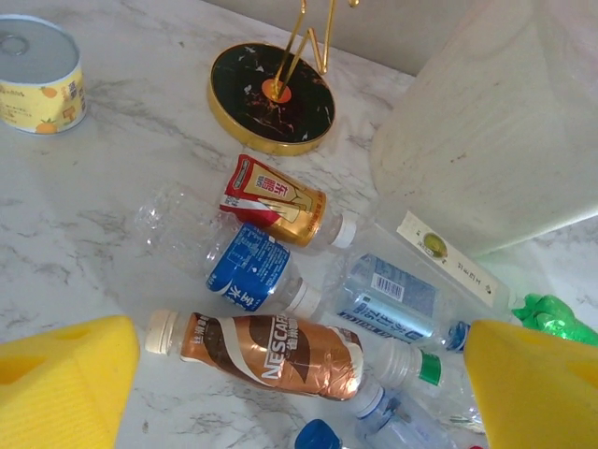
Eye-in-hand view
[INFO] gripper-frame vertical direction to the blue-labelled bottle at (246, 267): Down.
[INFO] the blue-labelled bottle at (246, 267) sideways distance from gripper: 4cm left.
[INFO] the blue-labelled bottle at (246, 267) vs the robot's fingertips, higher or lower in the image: Higher.
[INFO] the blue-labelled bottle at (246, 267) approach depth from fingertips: 16cm.
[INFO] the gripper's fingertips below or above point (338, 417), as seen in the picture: Above.
